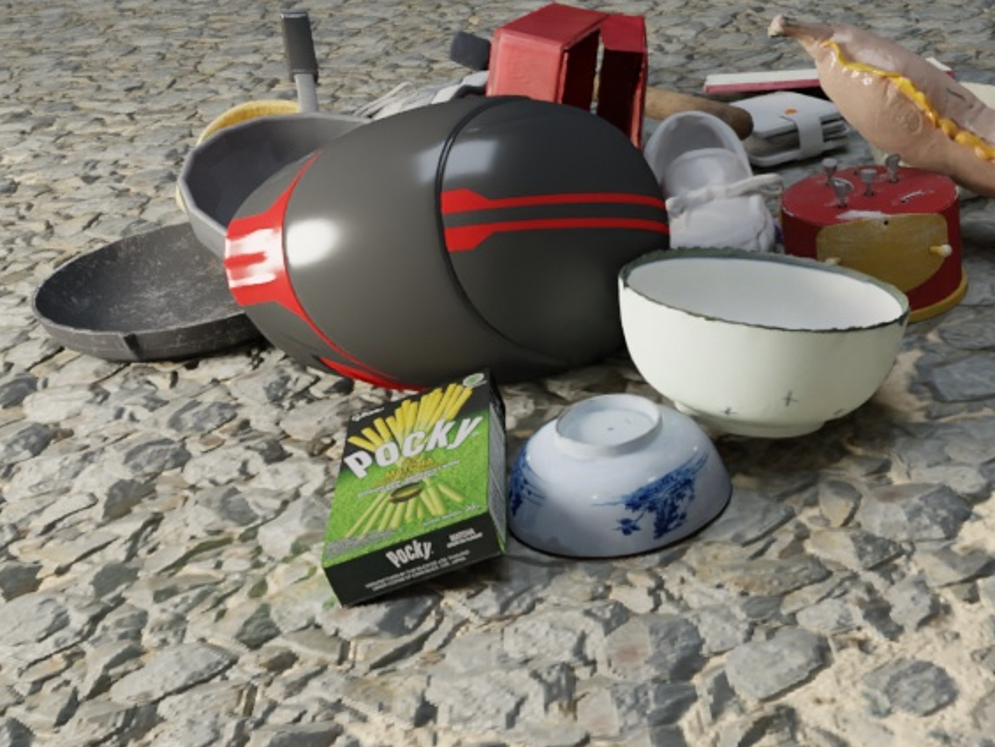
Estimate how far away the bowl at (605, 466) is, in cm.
80.2
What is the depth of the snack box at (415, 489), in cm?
80.3
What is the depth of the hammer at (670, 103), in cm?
133.4
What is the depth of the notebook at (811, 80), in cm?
141.0
